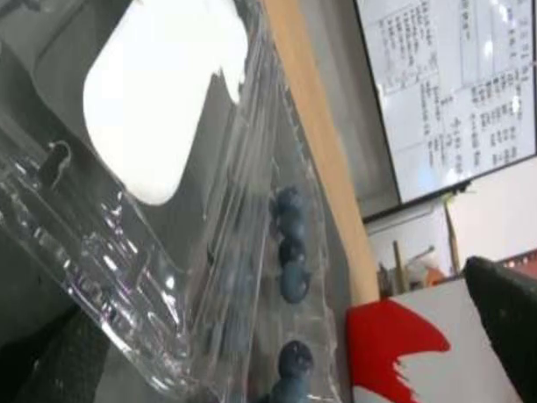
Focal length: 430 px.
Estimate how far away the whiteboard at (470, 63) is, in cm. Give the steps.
Real span ≈ 92.1 cm
Edge pixels: (370, 66), (533, 62)
Apparent span = √((533 - 370)² + (66 - 62)²) = 163 px
Distance = focal length · real span / apparent span = 430 · 92.1 / 163 = 243.0 cm
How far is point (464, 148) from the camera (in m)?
2.808
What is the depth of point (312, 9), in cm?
271.6
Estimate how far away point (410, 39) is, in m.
2.459
